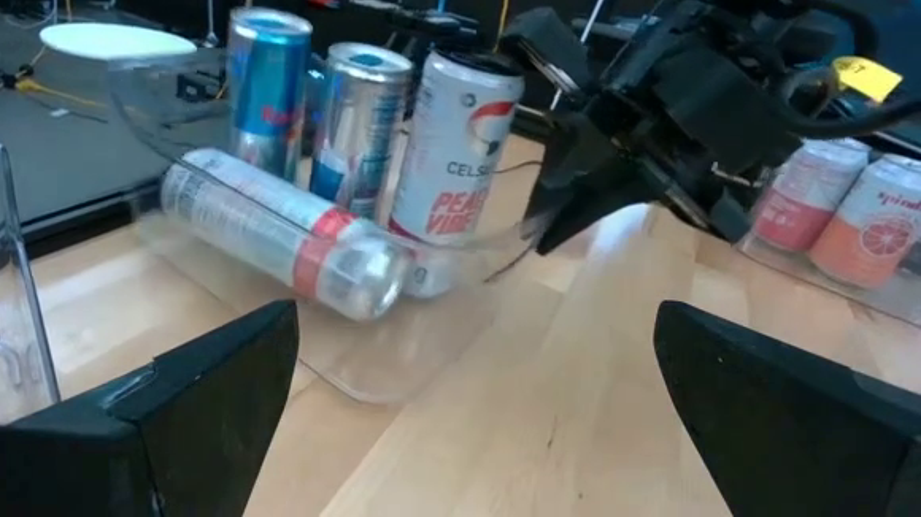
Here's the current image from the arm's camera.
Is 8 cm more than the distance from the fingertips to the white can @ (453,143)?
=> No.
